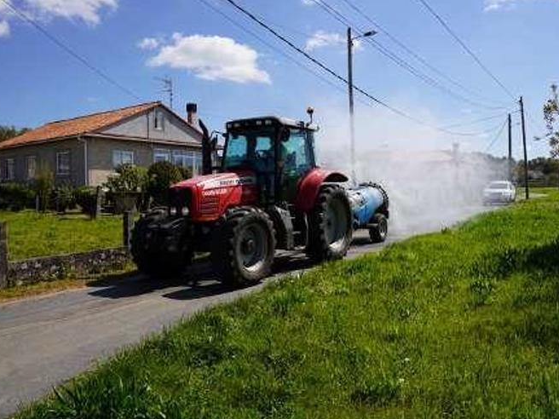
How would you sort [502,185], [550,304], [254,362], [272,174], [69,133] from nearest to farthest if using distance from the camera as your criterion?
[254,362] → [550,304] → [272,174] → [69,133] → [502,185]

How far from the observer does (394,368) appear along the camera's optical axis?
182 inches

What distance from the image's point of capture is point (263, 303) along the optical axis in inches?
278

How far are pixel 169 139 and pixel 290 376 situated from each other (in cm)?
3136

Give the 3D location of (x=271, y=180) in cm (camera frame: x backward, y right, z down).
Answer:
(-1119, -14, -50)

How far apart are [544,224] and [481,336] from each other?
424 inches

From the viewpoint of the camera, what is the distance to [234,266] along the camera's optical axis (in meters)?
9.35

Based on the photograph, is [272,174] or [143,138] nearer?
[272,174]

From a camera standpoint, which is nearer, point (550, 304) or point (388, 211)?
point (550, 304)

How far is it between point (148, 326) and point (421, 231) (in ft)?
39.4

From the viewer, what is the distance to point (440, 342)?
5.17m

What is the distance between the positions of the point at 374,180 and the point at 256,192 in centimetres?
1715

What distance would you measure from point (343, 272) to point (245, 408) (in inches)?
200

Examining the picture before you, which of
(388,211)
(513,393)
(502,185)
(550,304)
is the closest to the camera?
(513,393)

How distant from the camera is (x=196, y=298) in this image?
890 centimetres

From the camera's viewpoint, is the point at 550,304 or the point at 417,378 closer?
the point at 417,378

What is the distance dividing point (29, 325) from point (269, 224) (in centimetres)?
389

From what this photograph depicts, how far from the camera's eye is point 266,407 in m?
4.15

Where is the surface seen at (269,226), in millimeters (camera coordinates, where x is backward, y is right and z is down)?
(-10110, -153, 264)

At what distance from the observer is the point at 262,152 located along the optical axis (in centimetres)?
1134

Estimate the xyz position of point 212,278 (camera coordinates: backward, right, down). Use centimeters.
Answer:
(-1053, -110, 114)

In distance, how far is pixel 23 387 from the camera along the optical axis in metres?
5.43

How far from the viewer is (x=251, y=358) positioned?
5.09 metres
